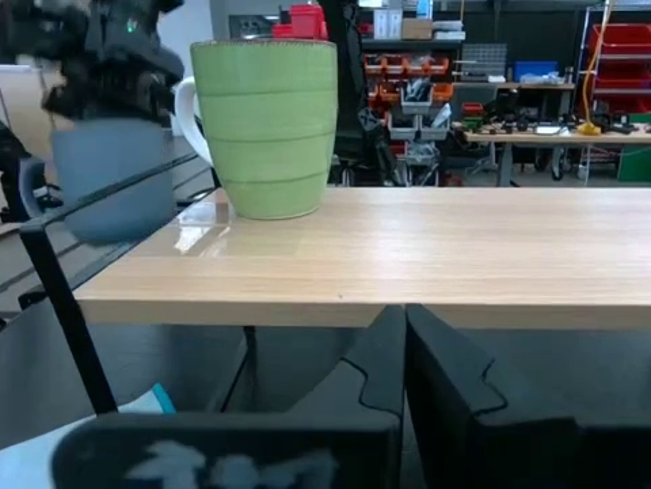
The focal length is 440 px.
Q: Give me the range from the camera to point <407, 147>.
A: 243 cm
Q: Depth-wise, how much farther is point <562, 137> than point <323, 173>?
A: 185 cm
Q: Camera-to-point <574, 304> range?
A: 18 cm
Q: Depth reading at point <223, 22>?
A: 392 cm
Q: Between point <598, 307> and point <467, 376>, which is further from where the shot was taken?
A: point <598, 307>
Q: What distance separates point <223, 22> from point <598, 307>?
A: 435 cm
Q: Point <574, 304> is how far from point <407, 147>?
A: 235 cm
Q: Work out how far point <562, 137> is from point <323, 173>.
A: 226 cm
